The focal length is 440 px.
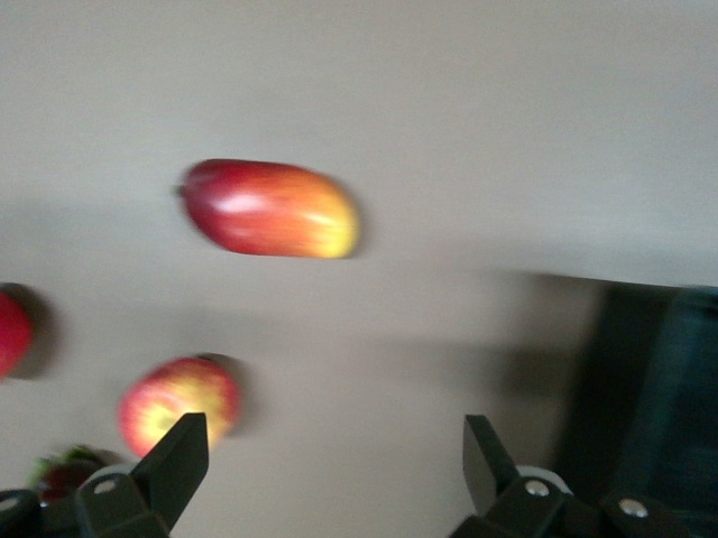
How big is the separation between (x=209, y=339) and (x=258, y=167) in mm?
146

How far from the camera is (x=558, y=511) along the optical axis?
0.097m

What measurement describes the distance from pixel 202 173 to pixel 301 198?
0.068 metres

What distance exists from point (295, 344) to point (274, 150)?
14.9 cm

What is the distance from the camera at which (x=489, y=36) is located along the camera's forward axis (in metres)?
0.304

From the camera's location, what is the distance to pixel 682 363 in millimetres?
322

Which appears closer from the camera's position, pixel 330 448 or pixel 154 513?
pixel 154 513

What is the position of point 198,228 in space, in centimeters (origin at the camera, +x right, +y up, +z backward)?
(-11.1, 3.1, -29.2)

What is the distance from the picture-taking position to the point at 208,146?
0.326m

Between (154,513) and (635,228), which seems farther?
(635,228)

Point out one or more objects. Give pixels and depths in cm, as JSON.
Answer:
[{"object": "red-and-yellow apple", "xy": [180, 404], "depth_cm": 29.0}, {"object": "plain red round fruit", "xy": [9, 331], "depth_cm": 31.8}, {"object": "oblong red-and-yellow mango-like fruit", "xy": [269, 211], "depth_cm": 27.8}]

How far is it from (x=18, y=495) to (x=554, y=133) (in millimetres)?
336

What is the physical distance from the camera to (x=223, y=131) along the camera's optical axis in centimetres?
32.4

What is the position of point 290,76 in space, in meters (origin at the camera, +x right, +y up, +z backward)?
(-0.053, 0.144, -0.316)

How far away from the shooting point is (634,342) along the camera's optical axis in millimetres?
260

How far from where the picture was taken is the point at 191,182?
0.284 metres

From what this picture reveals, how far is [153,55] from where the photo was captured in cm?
32.0

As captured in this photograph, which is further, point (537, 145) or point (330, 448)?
point (330, 448)
